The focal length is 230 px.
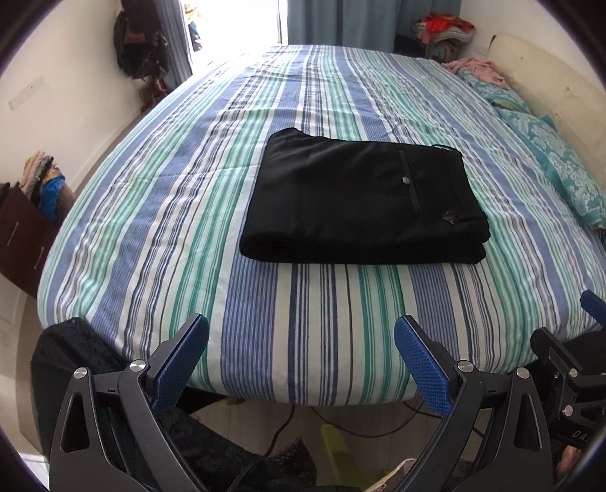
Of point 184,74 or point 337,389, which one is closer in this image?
point 337,389

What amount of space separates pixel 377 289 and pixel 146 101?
2.77 metres

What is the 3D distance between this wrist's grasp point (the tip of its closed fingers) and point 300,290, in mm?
109

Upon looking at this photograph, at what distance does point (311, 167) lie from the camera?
283mm

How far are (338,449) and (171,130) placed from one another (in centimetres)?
82.6

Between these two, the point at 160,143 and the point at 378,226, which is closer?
the point at 378,226

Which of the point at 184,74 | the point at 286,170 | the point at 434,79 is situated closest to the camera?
the point at 286,170

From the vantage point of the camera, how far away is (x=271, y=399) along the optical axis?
20.3 centimetres

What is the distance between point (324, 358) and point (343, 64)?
115.1cm

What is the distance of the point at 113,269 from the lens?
10.43 inches

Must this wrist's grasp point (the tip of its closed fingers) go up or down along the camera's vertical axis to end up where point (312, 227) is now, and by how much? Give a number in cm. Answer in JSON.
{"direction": "up", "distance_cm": 5.8}

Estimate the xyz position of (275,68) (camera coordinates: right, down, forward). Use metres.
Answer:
(-0.098, -0.746, 0.742)

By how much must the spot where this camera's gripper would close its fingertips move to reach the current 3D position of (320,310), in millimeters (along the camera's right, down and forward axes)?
(21, 25, 96)

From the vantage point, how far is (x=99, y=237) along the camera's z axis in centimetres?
30.0

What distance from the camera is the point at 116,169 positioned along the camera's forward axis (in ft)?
1.35

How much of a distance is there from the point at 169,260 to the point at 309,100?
0.53m

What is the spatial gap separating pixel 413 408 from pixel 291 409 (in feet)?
1.17

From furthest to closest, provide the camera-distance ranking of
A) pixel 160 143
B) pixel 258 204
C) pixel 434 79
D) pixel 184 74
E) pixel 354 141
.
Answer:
pixel 184 74
pixel 434 79
pixel 160 143
pixel 354 141
pixel 258 204

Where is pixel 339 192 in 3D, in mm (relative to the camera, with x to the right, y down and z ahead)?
(45, -66, 260)

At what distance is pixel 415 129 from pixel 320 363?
1.809ft

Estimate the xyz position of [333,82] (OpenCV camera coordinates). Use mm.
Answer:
(115, -569, 636)

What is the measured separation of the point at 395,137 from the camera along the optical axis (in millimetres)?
434

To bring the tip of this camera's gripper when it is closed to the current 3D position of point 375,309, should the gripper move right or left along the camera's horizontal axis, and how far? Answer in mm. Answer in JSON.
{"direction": "right", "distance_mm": 78}

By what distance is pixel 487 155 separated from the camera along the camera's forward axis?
0.44 m

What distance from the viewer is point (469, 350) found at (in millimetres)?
197

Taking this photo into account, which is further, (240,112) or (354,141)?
(240,112)

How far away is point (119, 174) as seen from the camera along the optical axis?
1.306 ft
